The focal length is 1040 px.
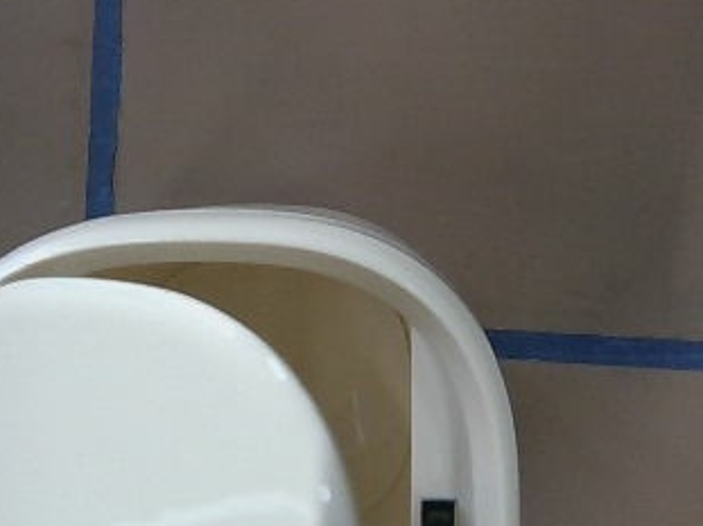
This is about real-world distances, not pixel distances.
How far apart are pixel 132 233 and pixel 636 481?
21.2 centimetres

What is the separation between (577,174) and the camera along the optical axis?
1.102 feet

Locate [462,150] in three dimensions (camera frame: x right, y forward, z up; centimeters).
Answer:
(3.6, 33.6, 3.7)

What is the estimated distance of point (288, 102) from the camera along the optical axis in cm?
33.7

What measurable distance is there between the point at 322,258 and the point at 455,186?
141 millimetres

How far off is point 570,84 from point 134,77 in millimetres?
141

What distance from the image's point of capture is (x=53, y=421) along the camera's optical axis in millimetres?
203

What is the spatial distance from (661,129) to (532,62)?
0.153 feet

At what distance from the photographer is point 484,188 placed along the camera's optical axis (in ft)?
1.108

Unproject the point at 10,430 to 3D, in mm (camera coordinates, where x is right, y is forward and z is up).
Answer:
(-67, 207, -33)

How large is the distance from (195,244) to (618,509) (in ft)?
0.672

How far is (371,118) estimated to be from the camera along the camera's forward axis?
33.6cm

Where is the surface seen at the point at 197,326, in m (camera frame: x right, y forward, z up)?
(-0.028, 0.194, -0.012)

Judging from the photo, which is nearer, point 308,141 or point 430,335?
point 430,335

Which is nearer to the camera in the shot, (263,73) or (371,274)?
(371,274)

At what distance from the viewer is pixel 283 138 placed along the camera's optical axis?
338mm

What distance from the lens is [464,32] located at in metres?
0.332

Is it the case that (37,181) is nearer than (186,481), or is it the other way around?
(186,481)

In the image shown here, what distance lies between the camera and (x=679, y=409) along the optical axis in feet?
1.127

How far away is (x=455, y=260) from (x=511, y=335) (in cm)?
3.1

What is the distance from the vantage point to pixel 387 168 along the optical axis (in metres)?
0.338
